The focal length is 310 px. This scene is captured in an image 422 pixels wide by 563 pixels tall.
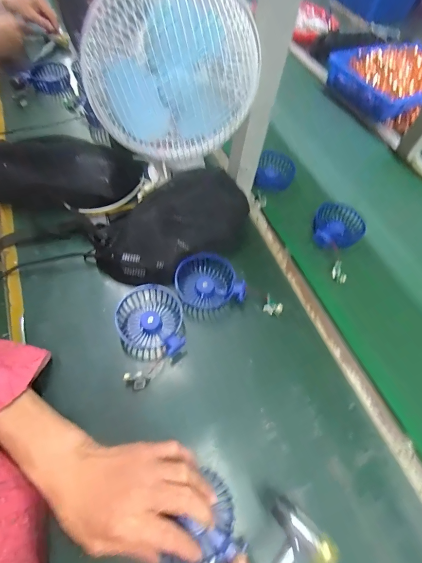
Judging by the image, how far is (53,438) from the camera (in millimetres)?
308

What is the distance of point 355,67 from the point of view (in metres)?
0.784

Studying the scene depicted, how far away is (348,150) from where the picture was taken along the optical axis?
34.11 inches

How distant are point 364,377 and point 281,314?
0.142 metres

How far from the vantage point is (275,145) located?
0.819 meters

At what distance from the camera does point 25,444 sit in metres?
0.299

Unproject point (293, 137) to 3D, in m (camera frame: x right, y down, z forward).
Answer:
(0.219, -0.381, 0.808)

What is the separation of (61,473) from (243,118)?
0.481m

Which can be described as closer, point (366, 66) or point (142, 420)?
point (142, 420)

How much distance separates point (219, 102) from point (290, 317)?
0.316 m

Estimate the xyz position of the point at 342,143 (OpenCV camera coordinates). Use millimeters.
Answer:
(370, -386, 855)

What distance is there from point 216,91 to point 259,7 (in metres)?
0.097

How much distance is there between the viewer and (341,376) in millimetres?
418

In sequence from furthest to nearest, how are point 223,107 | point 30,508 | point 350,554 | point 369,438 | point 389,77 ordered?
point 389,77
point 223,107
point 369,438
point 350,554
point 30,508

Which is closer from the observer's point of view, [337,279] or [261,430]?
[261,430]

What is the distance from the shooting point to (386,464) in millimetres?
363

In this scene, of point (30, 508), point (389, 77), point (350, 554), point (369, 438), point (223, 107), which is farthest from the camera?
point (389, 77)

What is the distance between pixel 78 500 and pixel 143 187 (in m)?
0.460

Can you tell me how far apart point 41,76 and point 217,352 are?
73.2 centimetres

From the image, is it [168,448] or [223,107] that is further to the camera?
[223,107]

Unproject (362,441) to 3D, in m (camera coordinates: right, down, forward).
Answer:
(0.187, 0.198, 0.377)

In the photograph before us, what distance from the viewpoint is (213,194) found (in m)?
0.459

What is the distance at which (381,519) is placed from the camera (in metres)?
0.335
